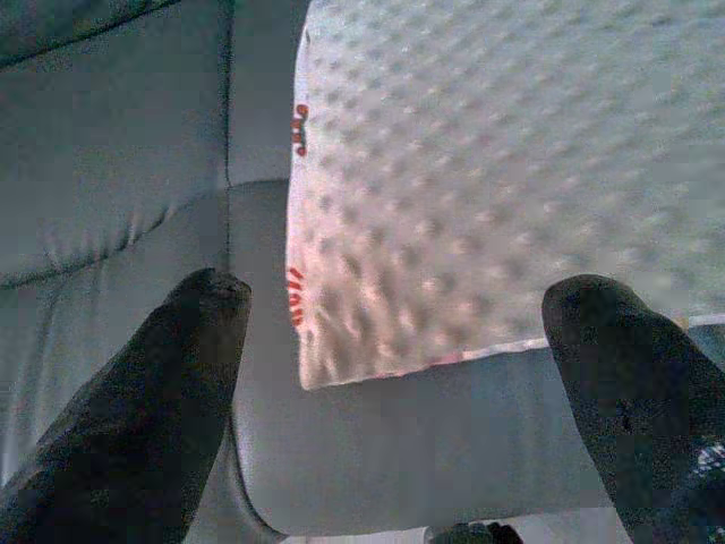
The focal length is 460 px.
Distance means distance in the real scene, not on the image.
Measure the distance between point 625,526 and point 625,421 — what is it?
0.017m

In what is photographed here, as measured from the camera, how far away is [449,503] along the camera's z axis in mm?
249

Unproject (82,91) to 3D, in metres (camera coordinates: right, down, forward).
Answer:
(-0.281, -0.178, 0.449)

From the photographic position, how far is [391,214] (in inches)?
7.49

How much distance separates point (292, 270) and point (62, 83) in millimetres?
425

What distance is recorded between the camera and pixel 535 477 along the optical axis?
237 millimetres

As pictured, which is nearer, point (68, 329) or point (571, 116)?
point (571, 116)

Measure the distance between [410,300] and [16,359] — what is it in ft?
0.986

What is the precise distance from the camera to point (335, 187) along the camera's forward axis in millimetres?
207

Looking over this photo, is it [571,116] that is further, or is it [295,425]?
[295,425]

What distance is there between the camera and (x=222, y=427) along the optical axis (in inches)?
3.34

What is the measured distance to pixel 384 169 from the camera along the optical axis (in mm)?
205

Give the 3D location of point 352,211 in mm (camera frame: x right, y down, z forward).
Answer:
(-6, -26, 196)

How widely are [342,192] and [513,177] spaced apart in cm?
7.3

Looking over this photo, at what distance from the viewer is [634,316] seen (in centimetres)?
7.7

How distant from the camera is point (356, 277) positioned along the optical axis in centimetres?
18.6

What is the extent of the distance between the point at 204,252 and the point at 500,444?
0.231 metres

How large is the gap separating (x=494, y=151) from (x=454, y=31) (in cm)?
9.5

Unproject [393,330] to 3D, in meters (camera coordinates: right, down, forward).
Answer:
(0.011, 0.023, 0.183)

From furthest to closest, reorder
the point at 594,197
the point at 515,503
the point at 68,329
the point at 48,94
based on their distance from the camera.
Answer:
the point at 48,94 → the point at 68,329 → the point at 515,503 → the point at 594,197

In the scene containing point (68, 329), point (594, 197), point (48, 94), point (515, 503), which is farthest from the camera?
point (48, 94)

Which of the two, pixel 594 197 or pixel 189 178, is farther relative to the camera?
pixel 189 178

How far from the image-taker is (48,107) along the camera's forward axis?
44.8 centimetres
